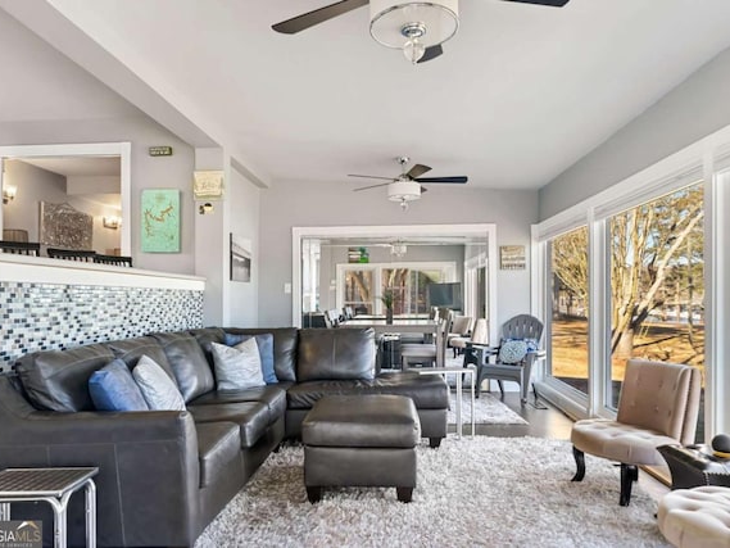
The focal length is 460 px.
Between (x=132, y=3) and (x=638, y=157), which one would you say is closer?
(x=132, y=3)

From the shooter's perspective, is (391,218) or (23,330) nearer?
(23,330)

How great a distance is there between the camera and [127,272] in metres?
3.38

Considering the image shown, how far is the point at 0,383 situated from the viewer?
2.08 meters

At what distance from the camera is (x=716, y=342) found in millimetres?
2563

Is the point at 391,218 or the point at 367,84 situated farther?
the point at 391,218

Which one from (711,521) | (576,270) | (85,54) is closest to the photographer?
(711,521)

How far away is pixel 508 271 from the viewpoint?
6074 millimetres

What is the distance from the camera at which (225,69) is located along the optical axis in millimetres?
3086

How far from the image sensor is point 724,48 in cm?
246

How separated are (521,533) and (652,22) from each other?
262 cm

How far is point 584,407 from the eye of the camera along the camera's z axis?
4.52 meters

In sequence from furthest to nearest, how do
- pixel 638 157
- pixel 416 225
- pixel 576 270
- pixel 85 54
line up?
pixel 416 225
pixel 576 270
pixel 638 157
pixel 85 54

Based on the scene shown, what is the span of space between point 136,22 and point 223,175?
6.33 feet

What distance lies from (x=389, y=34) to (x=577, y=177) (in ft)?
11.3

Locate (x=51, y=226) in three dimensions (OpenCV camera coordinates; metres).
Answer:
(-4.18, -0.64, 6.27)

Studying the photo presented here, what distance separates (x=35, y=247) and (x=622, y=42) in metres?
3.78

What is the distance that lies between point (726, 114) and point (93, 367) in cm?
364

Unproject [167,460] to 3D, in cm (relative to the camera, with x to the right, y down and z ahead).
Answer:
(-84, 79, 198)

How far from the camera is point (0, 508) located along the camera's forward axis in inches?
73.6

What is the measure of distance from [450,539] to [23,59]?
4215mm

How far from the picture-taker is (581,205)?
179 inches

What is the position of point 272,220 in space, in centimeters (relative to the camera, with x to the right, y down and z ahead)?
(-121, -71, 613)
